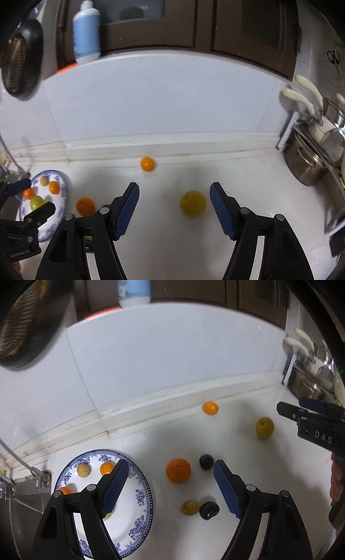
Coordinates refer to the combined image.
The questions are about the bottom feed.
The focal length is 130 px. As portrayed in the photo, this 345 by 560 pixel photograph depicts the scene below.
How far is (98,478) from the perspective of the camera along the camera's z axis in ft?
0.69

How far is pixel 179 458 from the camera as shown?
20.9 cm

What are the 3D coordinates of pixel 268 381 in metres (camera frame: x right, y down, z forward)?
(0.369, -0.170, 0.382)

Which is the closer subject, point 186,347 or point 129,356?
point 129,356

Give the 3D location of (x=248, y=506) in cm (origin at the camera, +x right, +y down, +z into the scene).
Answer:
(4.3, 4.5, 5.5)

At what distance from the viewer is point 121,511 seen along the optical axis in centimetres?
17.2

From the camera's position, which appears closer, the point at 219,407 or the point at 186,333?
the point at 186,333

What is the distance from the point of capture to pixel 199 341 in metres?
0.23

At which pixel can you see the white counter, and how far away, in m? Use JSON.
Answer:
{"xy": [269, 484], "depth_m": 0.181}

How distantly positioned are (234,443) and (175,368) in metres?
0.20

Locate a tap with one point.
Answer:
(38, 477)

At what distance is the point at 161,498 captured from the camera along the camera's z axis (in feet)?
0.62

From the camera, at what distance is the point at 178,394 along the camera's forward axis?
298 millimetres

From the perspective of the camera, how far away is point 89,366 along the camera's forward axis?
0.610 ft

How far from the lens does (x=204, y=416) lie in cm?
31.0

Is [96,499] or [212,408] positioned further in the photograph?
[212,408]

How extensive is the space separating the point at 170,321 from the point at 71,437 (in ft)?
1.08

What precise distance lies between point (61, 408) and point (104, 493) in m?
0.25

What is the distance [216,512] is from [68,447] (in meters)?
0.35
